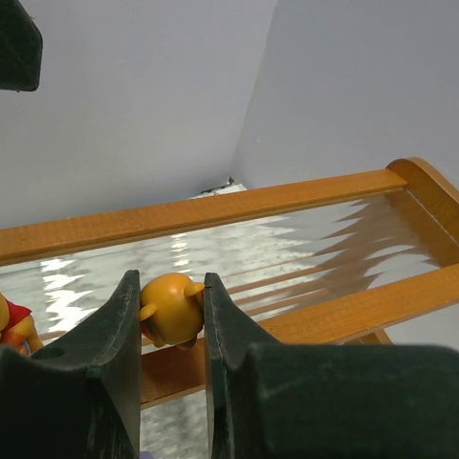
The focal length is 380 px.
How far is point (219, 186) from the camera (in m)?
0.730
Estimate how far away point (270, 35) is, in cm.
53.3
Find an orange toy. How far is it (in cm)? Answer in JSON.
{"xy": [170, 311], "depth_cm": 12.4}
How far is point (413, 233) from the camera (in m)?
0.241
